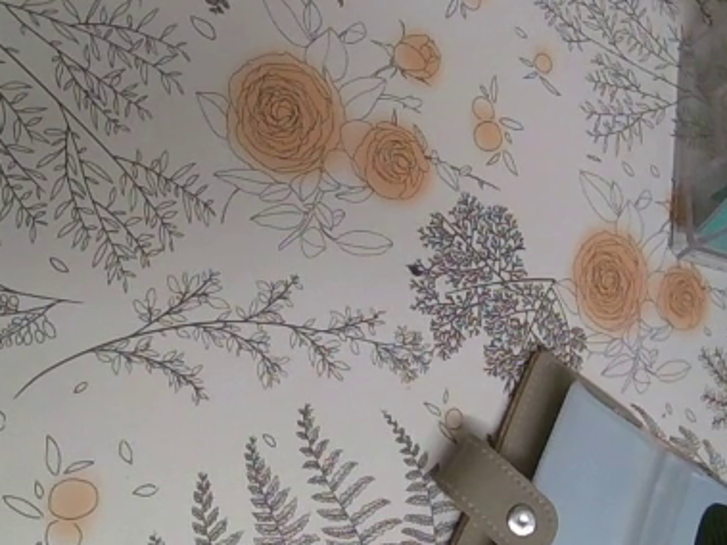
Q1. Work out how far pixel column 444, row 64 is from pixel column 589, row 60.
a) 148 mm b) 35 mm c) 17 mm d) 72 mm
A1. d) 72 mm

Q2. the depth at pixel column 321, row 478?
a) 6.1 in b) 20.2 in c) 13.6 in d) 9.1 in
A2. d) 9.1 in

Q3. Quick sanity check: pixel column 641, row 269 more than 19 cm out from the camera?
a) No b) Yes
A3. b) Yes

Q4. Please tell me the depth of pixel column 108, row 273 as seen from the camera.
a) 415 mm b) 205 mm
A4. b) 205 mm

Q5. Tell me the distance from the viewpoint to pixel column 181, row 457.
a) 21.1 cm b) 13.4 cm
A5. a) 21.1 cm

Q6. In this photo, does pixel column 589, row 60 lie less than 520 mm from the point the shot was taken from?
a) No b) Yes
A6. b) Yes

